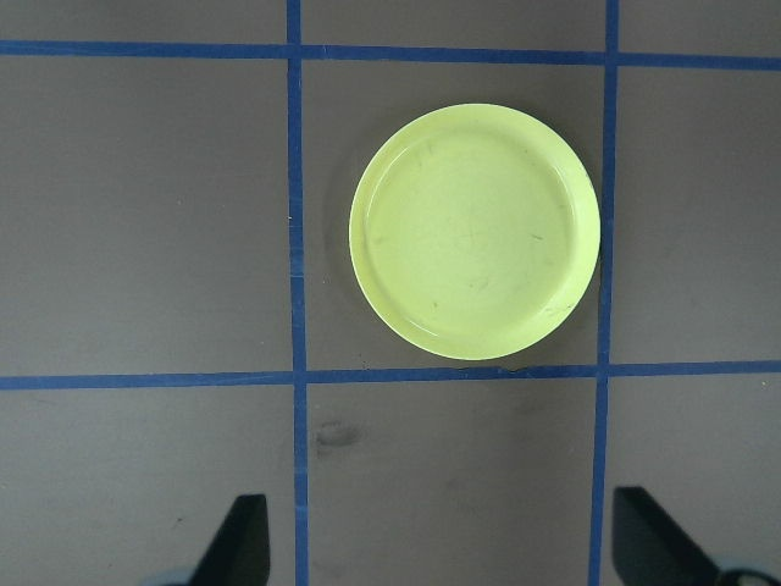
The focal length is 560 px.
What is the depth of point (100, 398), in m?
0.42
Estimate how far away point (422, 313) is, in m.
0.43
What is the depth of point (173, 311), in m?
0.42
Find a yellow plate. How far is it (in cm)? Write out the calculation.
Position in the image: (476, 214)
Edges: (474, 104), (474, 358)
Size in pixels = 358 − 104 = 254 px
True size ≈ 18.7 cm
Distance = focal length × true size ÷ size in pixels = 560 × 18.7 ÷ 254 = 41.2 cm
